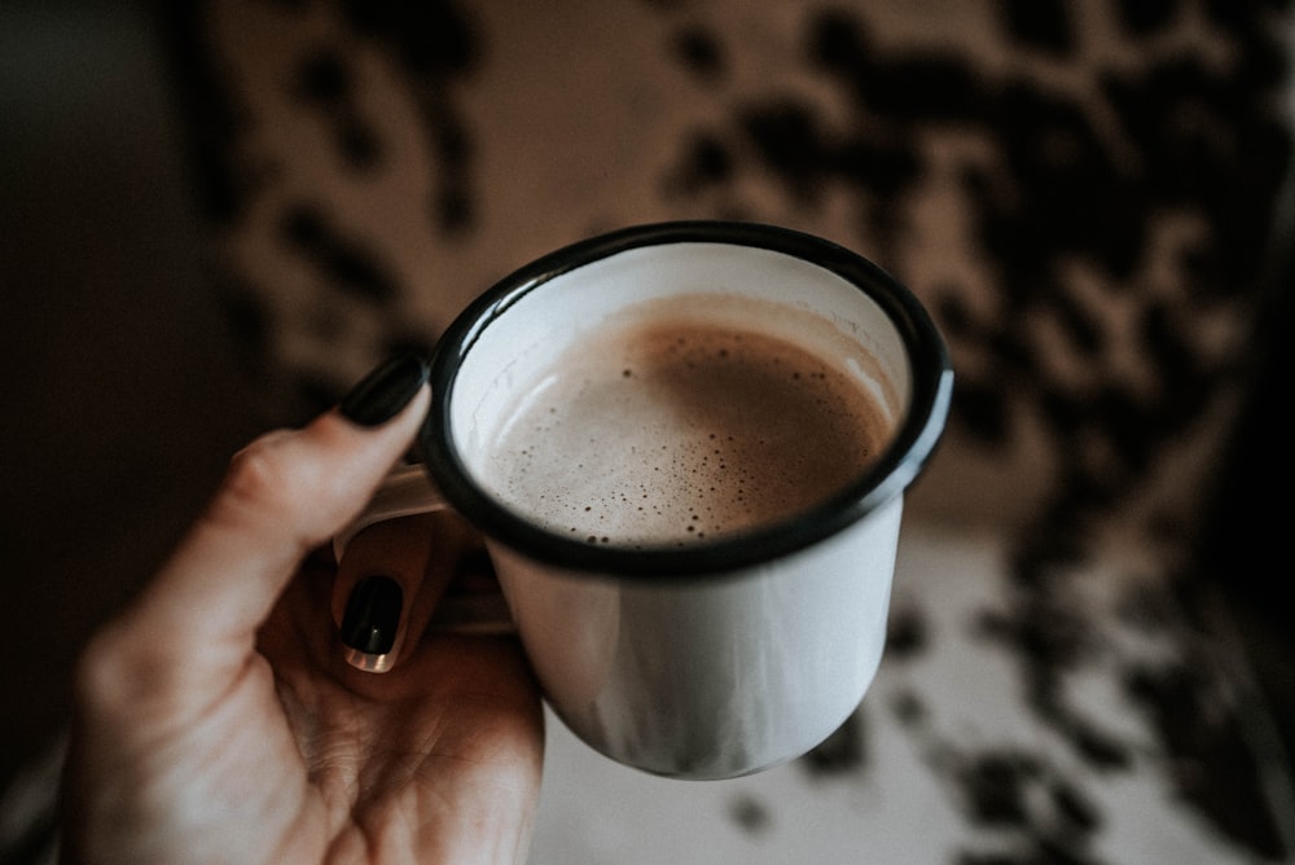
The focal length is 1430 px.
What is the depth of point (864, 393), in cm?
25.1
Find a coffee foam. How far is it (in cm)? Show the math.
Pixel: (684, 434)
Endpoints: (494, 449), (886, 415)
Span in pixels = √((886 - 494)² + (449 - 415)²) = 393 px
Actual span ≈ 7.0 cm
Distance = focal length · actual span / span in pixels = 1430 · 7.0 / 393 = 25.5 cm
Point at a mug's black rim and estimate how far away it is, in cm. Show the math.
Pixel: (723, 547)
Endpoints: (420, 442), (952, 380)
Span in pixels = √((952 - 420)² + (442 - 380)²) = 536 px
Actual span ≈ 7.9 cm
Distance = focal length · actual span / span in pixels = 1430 · 7.9 / 536 = 21.1 cm
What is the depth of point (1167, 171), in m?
0.358
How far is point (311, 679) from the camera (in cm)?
28.4
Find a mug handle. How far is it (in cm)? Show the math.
Pixel: (426, 501)
Endpoints: (380, 486), (488, 633)
Span in pixels = √((488 - 380)² + (633 - 486)²) = 182 px
Actual span ≈ 3.1 cm
Distance = focal length · actual span / span in pixels = 1430 · 3.1 / 182 = 24.4 cm
